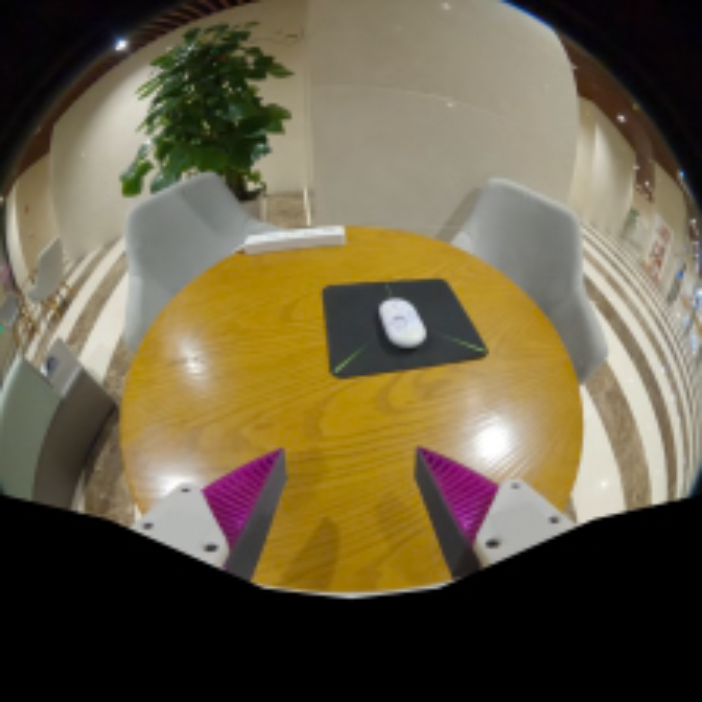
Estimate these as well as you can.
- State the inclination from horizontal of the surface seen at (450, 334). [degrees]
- about 2 degrees
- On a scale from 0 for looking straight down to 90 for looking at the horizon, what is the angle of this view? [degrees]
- about 39 degrees
